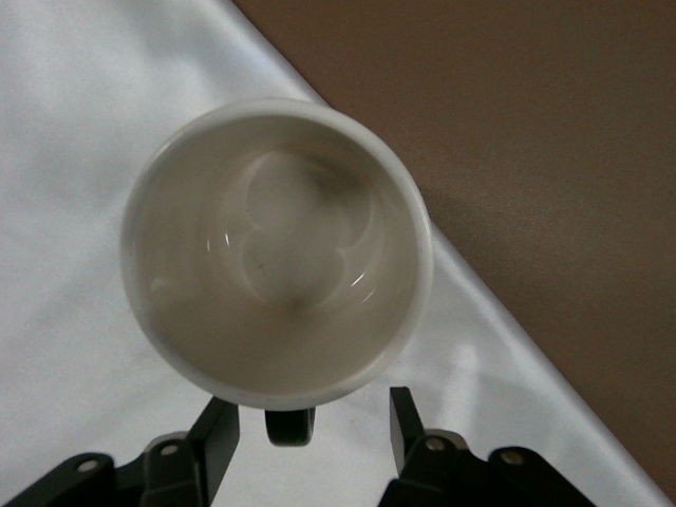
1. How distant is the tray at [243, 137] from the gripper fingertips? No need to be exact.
No tray in this image
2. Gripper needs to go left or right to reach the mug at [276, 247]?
Left
